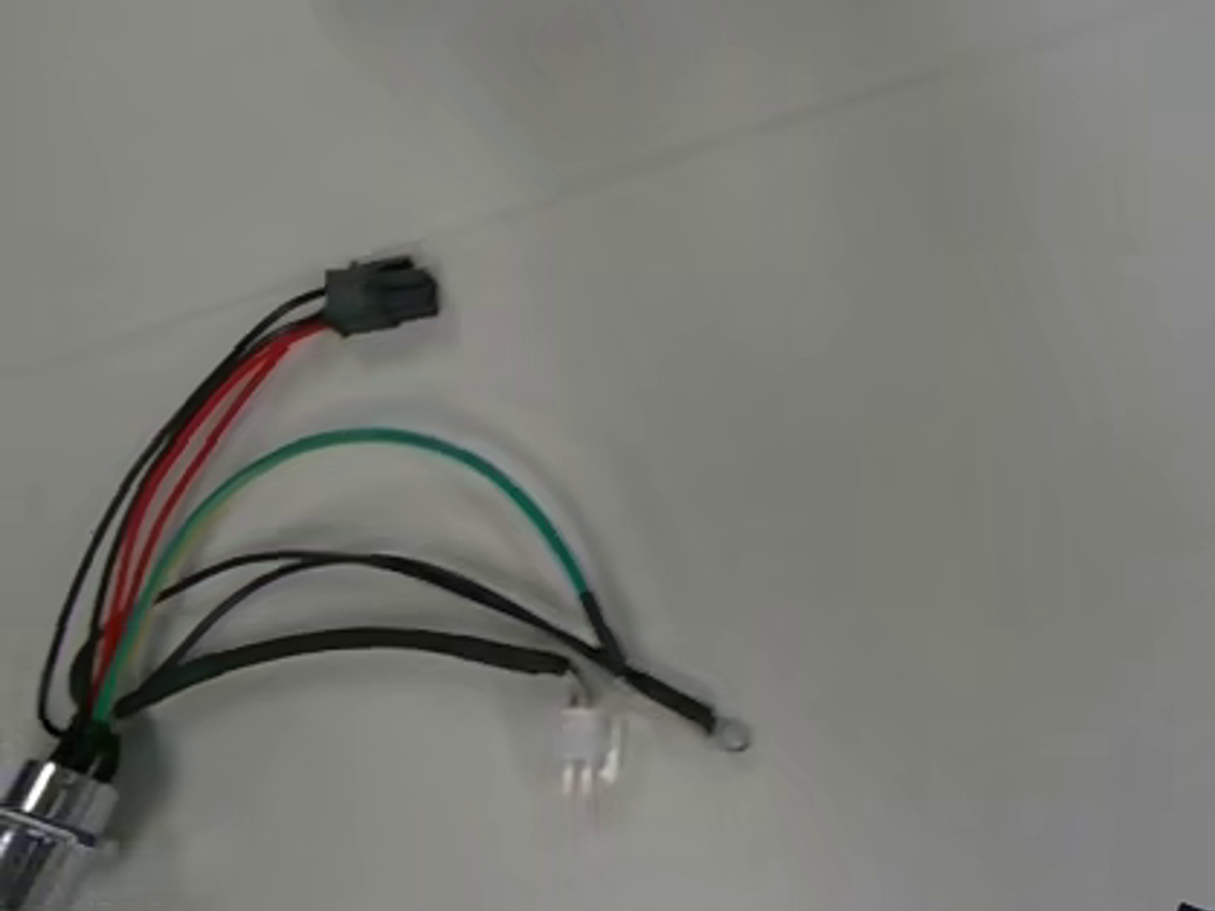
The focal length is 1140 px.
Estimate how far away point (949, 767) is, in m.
0.244
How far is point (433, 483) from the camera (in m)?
0.267
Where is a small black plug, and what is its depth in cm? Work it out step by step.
Position in the image: (363, 297)
Edges: (325, 305), (436, 282)
Apparent span = sqrt((436 - 325)^2 + (305 - 282)^2) = 113 px
Physical span ≈ 2.6 cm
Distance from the camera = focal length * physical span / apparent span = 1140 * 2.6 / 113 = 26.2 cm
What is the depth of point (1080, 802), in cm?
24.0
